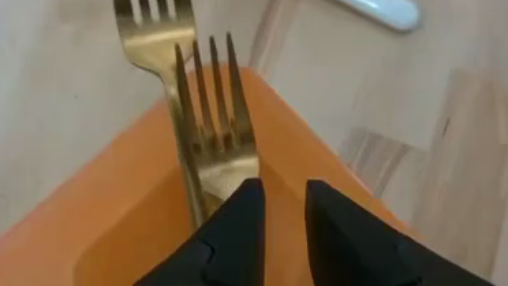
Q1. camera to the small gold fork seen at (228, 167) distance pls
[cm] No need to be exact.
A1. 16

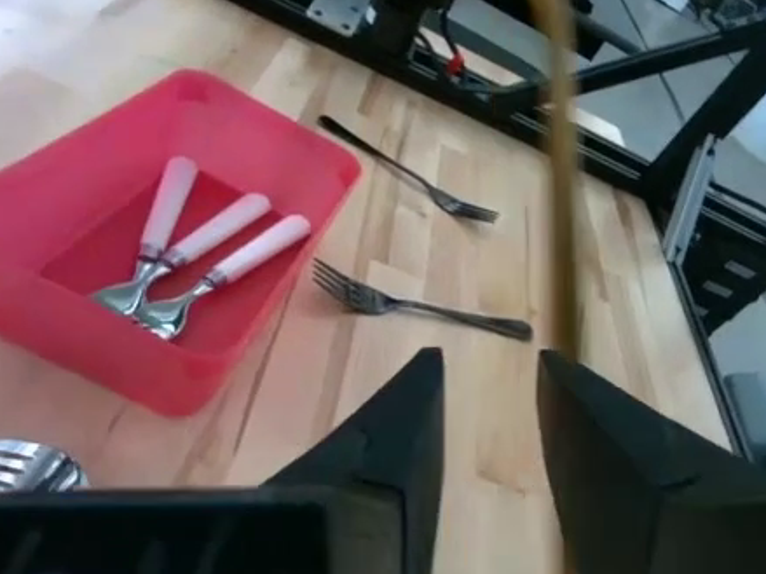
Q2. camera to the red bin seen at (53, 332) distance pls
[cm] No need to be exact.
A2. 24

